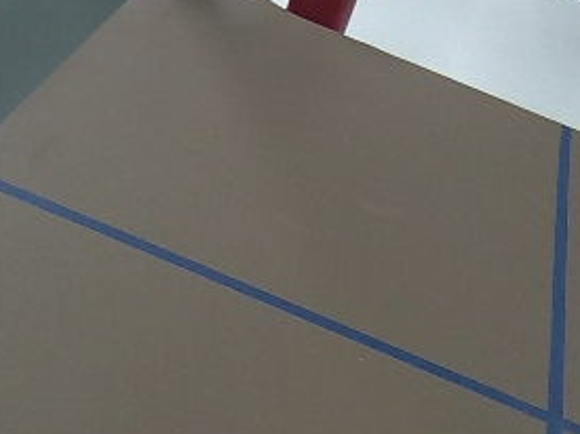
Operator: Looking at this photo, what's the depth of the surface at (123, 85)?
Robot: Around 0.744m.
Operator: Which one is closer up, the surface at (262, 388) or the surface at (562, 352)?
Robot: The surface at (262, 388).
Operator: Quick one: depth of the surface at (568, 426)?
Robot: Around 0.599m.
Operator: Say the depth of the surface at (148, 205).
Robot: Around 0.639m.
Operator: Straight-line distance, the surface at (123, 85) to the surface at (568, 426)?
Robot: Around 0.401m.
Operator: Give me the direct distance from the surface at (437, 306) to the surface at (562, 352).
Robot: Around 0.088m.
Operator: The surface at (129, 277) — depth?
Robot: Around 0.581m.
Operator: Compute the norm of the vector from the surface at (129, 277) to the surface at (262, 388).
Robot: Around 0.108m.
